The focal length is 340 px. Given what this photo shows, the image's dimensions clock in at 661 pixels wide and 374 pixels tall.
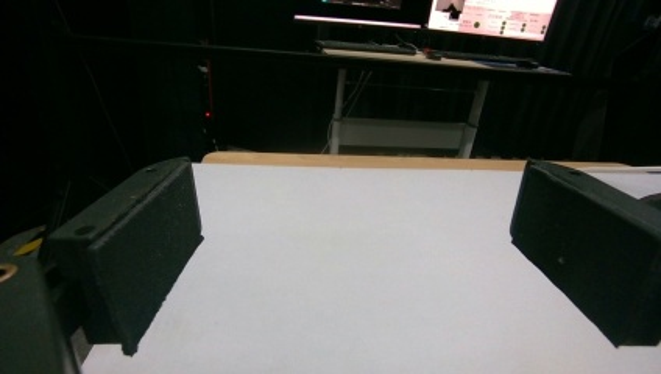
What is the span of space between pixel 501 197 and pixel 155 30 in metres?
1.256

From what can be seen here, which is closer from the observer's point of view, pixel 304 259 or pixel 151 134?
pixel 304 259

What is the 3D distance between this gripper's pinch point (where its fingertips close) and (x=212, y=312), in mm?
175

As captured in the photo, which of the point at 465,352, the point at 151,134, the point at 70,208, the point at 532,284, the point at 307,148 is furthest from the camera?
the point at 307,148

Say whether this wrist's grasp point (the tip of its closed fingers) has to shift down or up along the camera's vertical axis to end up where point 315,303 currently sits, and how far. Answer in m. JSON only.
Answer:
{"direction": "down", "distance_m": 0.084}

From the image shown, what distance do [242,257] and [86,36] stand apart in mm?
1107

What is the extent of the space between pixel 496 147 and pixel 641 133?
1.479 meters

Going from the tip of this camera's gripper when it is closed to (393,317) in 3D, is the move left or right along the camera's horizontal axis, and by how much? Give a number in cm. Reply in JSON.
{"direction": "right", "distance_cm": 3.5}

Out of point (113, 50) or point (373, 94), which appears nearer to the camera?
point (113, 50)

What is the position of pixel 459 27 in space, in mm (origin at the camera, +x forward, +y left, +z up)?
(1660, -633, 791)

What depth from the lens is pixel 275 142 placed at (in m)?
2.063

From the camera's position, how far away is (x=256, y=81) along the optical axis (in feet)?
6.385

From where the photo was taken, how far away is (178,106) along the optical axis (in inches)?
54.90

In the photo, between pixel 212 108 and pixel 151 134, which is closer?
pixel 151 134

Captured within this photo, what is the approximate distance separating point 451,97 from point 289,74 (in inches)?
43.64

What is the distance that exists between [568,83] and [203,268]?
1.361 meters

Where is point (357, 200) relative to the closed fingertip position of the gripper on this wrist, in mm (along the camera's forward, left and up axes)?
(292, -22, -13)

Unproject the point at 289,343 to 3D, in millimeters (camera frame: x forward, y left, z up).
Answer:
(216, 27, -100)

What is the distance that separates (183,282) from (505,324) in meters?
0.242

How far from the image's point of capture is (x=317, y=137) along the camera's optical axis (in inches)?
80.90

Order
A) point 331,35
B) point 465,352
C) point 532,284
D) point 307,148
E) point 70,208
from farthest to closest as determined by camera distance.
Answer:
1. point 307,148
2. point 331,35
3. point 70,208
4. point 532,284
5. point 465,352

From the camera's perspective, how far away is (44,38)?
3.168ft

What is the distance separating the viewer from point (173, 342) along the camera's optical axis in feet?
0.689

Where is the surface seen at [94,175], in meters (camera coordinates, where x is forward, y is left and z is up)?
(1.294, 0.911, 0.047)

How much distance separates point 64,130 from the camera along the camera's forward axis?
1.082m

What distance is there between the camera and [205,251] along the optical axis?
292mm

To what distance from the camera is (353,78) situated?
6.987 ft
